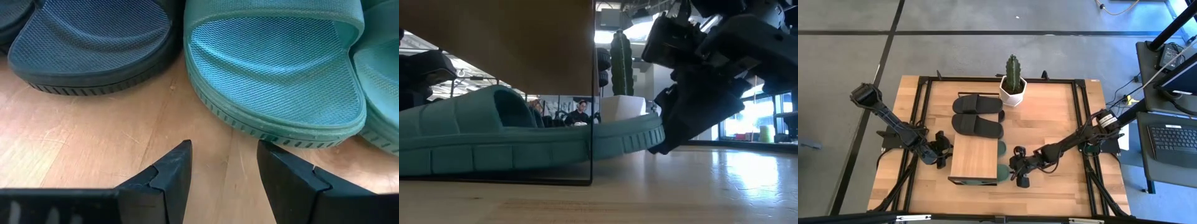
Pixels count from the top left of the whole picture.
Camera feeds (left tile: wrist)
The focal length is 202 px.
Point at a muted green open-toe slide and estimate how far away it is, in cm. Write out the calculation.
Position in the image: (274, 68)
Opposite edges: (188, 73), (355, 73)
Size in the image = 355 - 188 = 167 px
Real size ≈ 9.2 cm
Depth = focal length × real size / size in the image = 202 × 9.2 / 167 = 11.1 cm
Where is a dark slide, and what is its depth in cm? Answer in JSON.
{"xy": [88, 40], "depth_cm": 12.1}
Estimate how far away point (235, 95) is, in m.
0.101
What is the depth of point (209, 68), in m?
0.108
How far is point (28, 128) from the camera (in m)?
0.115
